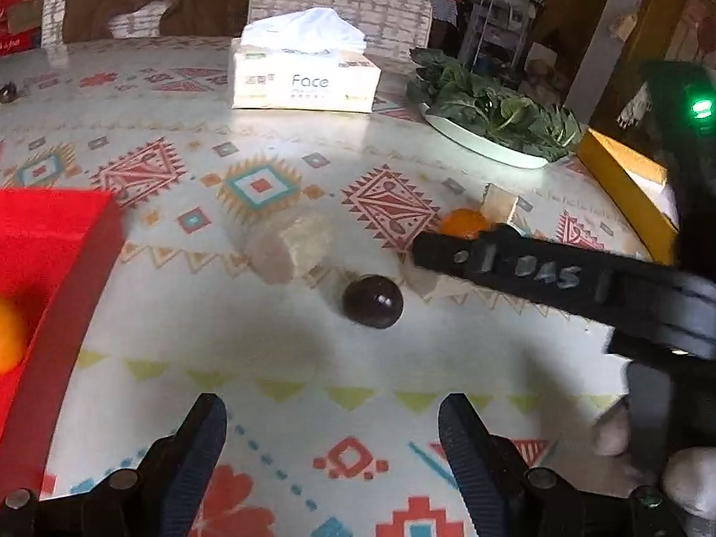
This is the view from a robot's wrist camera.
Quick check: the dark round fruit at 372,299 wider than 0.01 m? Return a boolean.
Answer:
true
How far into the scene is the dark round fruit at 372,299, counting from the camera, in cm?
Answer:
18.0 cm
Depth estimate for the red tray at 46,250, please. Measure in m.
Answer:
0.183 m
